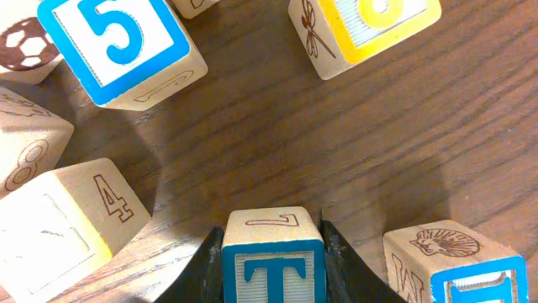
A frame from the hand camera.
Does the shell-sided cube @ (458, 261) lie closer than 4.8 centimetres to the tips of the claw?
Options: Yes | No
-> No
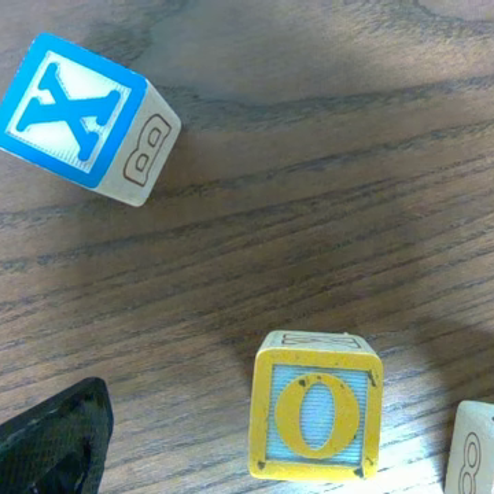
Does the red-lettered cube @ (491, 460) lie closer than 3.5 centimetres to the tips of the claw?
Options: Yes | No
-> No
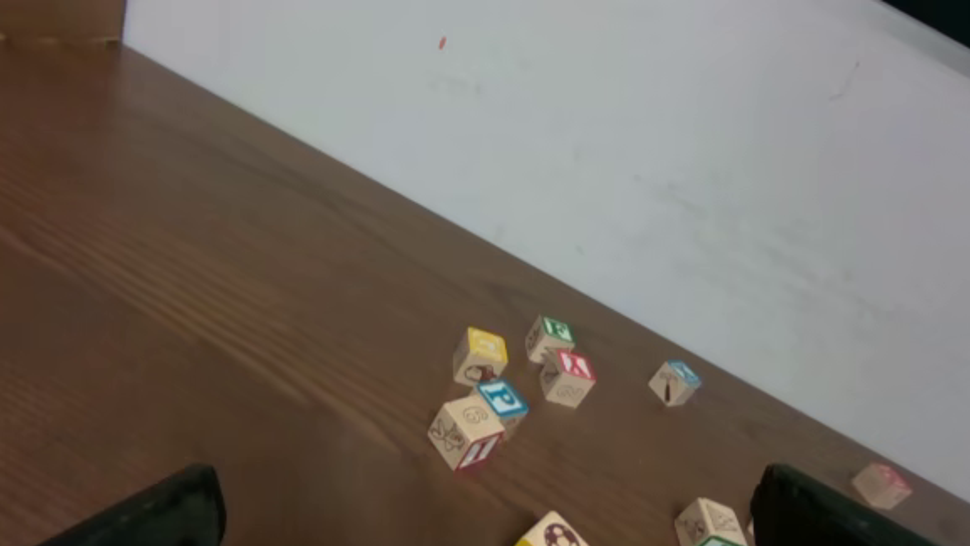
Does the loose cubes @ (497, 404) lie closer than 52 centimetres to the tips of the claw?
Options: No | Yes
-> Yes
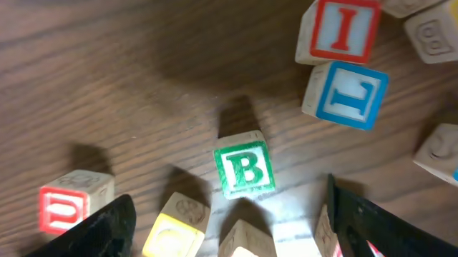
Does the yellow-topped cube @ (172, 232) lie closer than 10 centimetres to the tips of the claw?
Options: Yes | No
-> Yes
